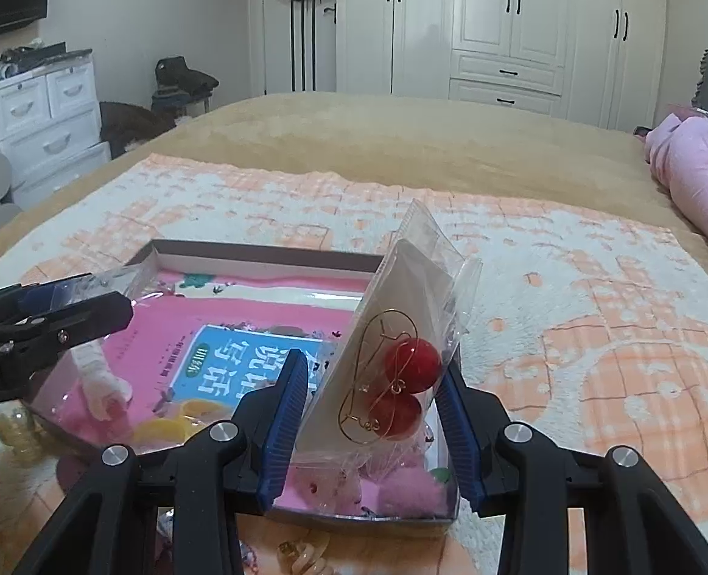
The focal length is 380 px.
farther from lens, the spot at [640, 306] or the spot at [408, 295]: The spot at [640, 306]
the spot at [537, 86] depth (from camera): 2035 mm
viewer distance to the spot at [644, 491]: 50 mm
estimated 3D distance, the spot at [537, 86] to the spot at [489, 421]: 2673 mm
